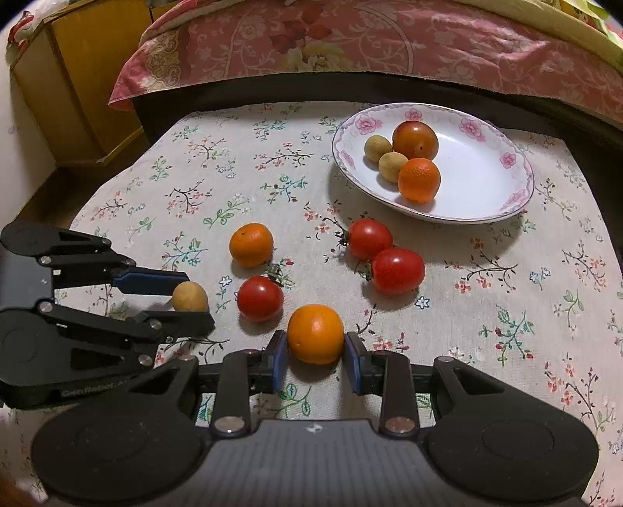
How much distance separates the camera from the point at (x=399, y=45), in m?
Approx. 0.248 meters.

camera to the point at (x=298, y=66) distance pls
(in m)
Approx. 0.297 meters.

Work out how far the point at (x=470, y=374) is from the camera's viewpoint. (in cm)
Approx. 7.7 centimeters.

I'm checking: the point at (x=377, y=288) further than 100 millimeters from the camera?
Yes.

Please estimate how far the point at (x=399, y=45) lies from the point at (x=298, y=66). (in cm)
Approx. 12.7 centimeters.

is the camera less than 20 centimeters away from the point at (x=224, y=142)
No.

